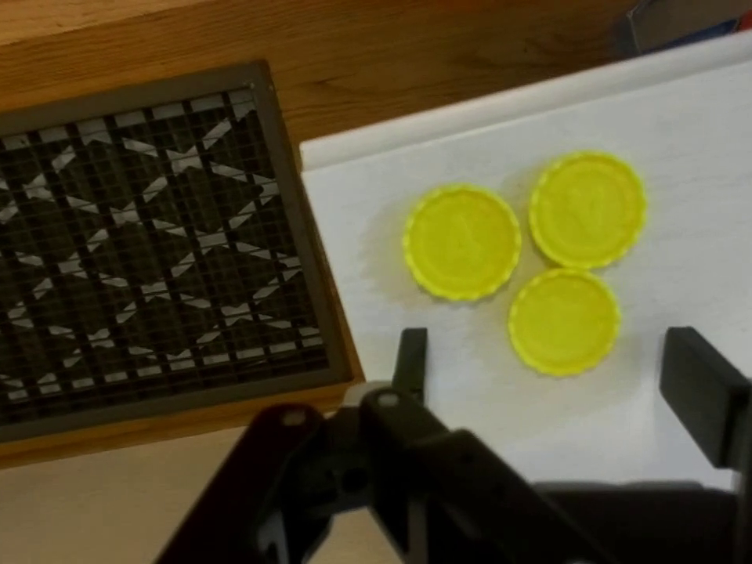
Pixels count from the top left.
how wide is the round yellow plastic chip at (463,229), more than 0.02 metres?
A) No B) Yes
B) Yes
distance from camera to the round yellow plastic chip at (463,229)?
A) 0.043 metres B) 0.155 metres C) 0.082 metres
B) 0.155 metres
